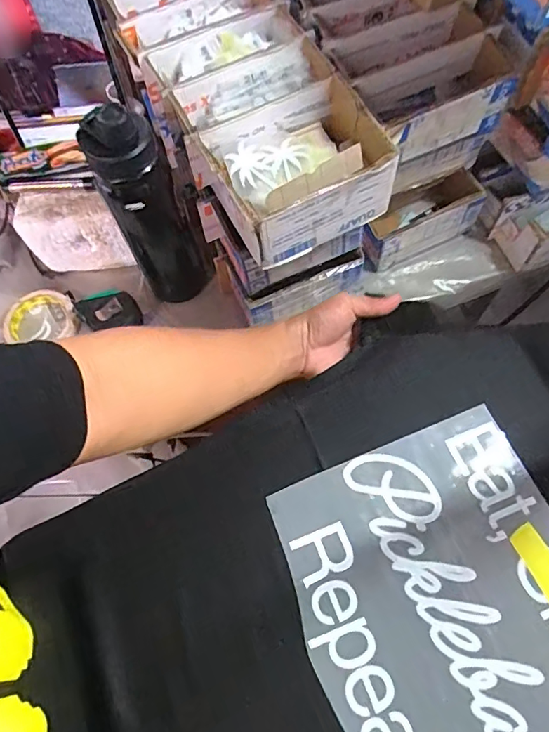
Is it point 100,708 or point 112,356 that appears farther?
point 100,708

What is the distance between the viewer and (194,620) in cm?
44.7

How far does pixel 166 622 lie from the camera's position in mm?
444

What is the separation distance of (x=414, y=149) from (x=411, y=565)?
16.47 inches

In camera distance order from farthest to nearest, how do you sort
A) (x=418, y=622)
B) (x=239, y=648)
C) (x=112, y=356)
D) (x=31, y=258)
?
(x=31, y=258) → (x=239, y=648) → (x=418, y=622) → (x=112, y=356)

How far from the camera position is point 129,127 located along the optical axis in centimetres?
44.6

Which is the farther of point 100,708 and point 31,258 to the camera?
point 31,258

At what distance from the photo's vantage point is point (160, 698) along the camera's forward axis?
423 millimetres

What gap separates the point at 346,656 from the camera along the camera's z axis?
1.289ft

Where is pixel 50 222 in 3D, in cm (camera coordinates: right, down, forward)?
(-27.5, -17.6, 60.9)

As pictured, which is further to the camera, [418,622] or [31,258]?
[31,258]

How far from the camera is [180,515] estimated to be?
0.465 metres

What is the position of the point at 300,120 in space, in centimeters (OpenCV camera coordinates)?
(2.7, -26.1, 52.7)

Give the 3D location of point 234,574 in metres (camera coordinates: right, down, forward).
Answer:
(-0.037, 0.191, 0.456)

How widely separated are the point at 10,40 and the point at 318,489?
0.619 meters

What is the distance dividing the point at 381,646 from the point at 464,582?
0.085 m

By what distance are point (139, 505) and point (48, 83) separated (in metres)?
0.524

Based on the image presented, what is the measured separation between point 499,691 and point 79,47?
2.537 feet

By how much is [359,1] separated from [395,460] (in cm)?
50.6

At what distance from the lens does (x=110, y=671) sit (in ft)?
1.397

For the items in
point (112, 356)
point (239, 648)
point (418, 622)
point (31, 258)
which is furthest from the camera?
point (31, 258)

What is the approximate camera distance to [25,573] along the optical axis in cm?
43.3

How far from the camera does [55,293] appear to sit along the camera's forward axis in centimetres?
69.0
